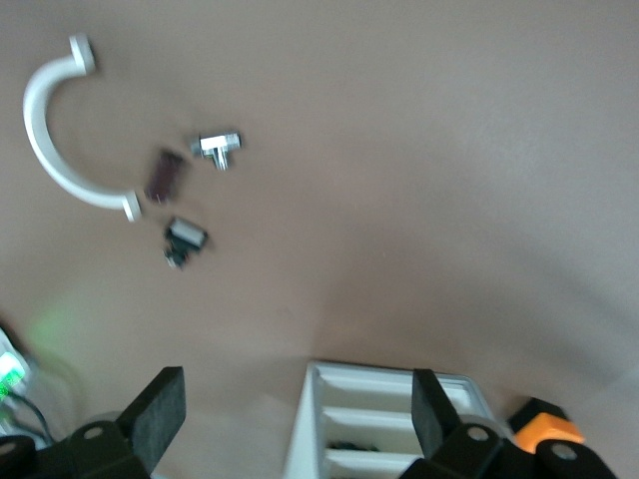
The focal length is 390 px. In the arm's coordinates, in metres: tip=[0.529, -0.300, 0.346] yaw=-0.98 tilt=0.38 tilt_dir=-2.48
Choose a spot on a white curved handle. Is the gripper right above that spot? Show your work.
White curved handle: at (78, 64)
Going straight down, the gripper lands at: (304, 165)
Error right in the picture ≈ -0.233 m
Error up in the picture ≈ 0.120 m
Picture right, in the arm's axes = (cos(yaw), sin(yaw)) = (cos(-0.98), sin(-0.98)) = (0.557, -0.830)
Picture up, in the arm's axes = (-sin(yaw), cos(yaw)) = (0.830, 0.557)
Move = error right × picture right + error up × picture up = -0.233 × (0.557, -0.830) + 0.120 × (0.830, 0.557) = (-0.030, 0.260) m
Target = tip + move = (0.529, -0.300) + (-0.030, 0.260) = (0.499, -0.040) m
Distance to move = √((-0.030)² + 0.260²) = 0.262 m
Lined up (within 0.02 m)? 0.262 ≥ 0.02, so no
